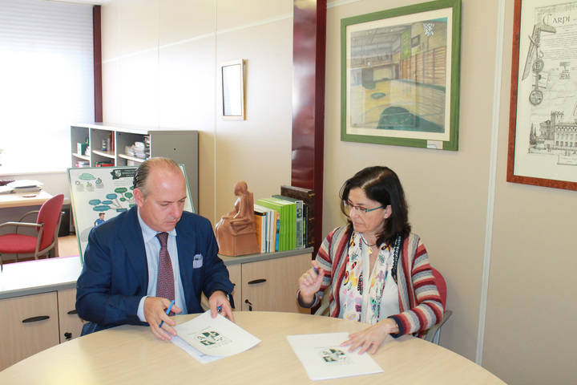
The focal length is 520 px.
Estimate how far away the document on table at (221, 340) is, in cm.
189.9
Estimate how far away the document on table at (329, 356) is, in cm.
177.5
